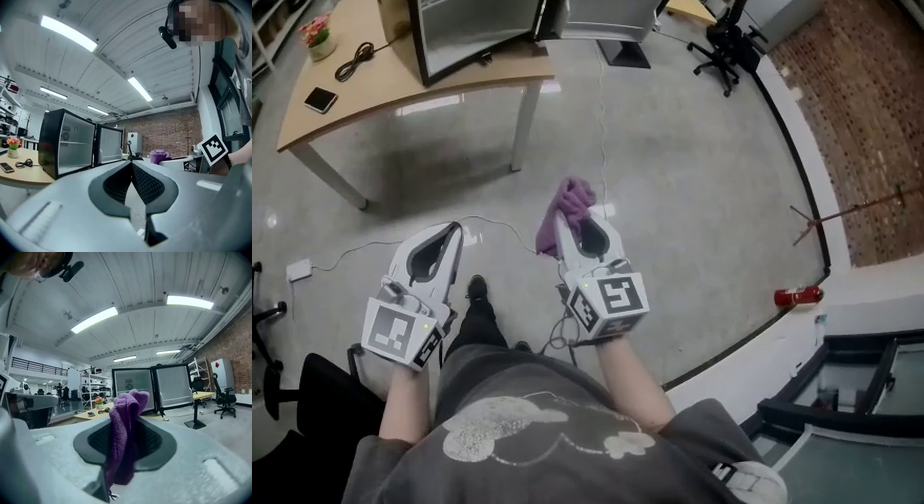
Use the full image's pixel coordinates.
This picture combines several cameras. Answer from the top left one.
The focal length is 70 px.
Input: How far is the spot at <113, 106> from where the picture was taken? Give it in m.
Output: 3.920m from the camera.
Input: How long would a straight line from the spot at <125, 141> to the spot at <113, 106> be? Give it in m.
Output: It's about 2.031m.
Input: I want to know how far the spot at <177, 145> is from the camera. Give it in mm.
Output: Roughly 2559mm.
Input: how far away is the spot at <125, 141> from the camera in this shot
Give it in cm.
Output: Its depth is about 411.5cm.
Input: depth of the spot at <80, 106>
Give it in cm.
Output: Looks like 366.0cm.
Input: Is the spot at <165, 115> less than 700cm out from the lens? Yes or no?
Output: Yes
